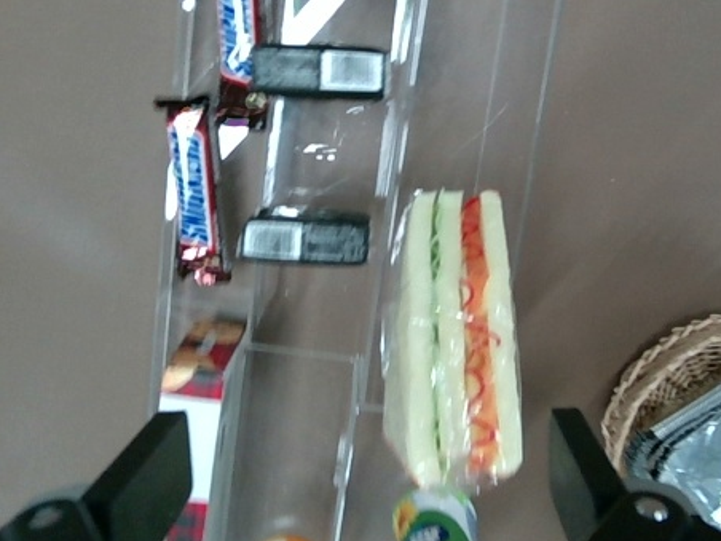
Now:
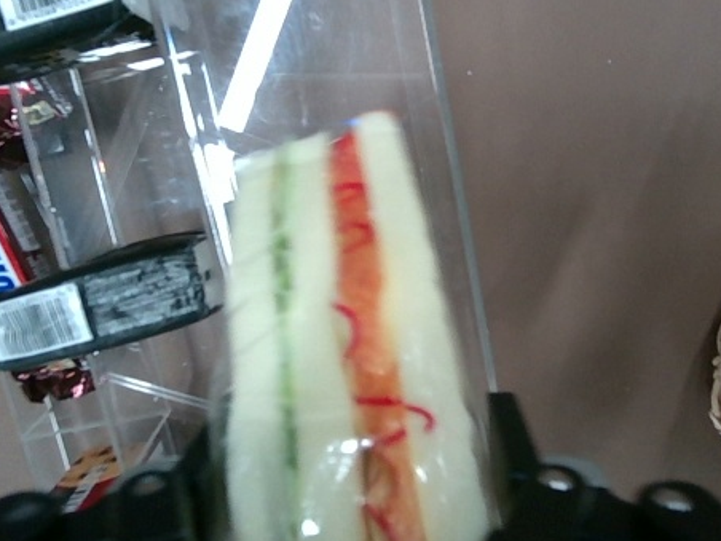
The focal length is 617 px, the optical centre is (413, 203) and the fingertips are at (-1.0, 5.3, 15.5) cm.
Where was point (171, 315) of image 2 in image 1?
[346, 259]
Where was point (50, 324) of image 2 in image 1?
[280, 242]
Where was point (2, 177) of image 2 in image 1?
[215, 132]
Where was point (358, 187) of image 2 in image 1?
[476, 227]
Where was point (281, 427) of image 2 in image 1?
[432, 328]
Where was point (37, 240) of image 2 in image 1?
[220, 177]
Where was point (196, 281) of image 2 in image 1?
[366, 245]
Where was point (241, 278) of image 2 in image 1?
[413, 256]
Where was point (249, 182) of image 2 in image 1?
[420, 208]
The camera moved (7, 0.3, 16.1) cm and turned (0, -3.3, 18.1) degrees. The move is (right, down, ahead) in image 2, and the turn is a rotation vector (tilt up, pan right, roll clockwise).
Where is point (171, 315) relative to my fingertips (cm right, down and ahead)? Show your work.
In image 1: (346, 259)
Lens distortion: small
With the camera's turn undone = (346, 259) rotated by (0, 3.3, -18.1) degrees = (402, 271)
Parallax in x = 402 - 171 = 231 px
Pixels from centre = 402 - 413 = -11 px
Depth = (focal length * move right - pixels from centre * move ahead) / parallax = (617 * 7 - (-11) * 16.1) / 231 = (4319 - (-177.1)) / 231 = 4496.1 / 231 = 19.5 cm
Right of the camera = (x - centre x) * depth / focal length = (171 - 413) * 19.5 / 617 = -7.6 cm
Down from the camera = (y - centre y) * depth / focal length = (315 - 203) * 19.5 / 617 = 3.5 cm
From the fingertips = (right, down, depth) - fingertips = (-7.6, 3.5, 19.5) - (-1.0, 5.3, 15.5) = (-6.6, -1.8, 4.0) cm
Would the fingertips close on that exact spot? no
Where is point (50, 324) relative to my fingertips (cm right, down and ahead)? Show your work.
In image 1: (280, 242)
Lens distortion: small
With the camera's turn undone = (280, 242) rotated by (0, 3.3, -18.1) degrees = (335, 275)
Parallax in x = 335 - 50 = 285 px
Pixels from centre = 335 - 413 = -78 px
Depth = (focal length * move right - pixels from centre * move ahead) / parallax = (617 * 7 - (-78) * 16.1) / 285 = (4319 - (-1255.8)) / 285 = 5574.8 / 285 = 19.6 cm
Right of the camera ~ -11.7 cm
Down from the camera ~ 3.9 cm
From the fingertips = (right, down, depth) - fingertips = (-11.7, 3.9, 19.6) - (-1.0, 5.3, 15.5) = (-10.7, -1.4, 4.1) cm
Would the fingertips close on that exact spot? no
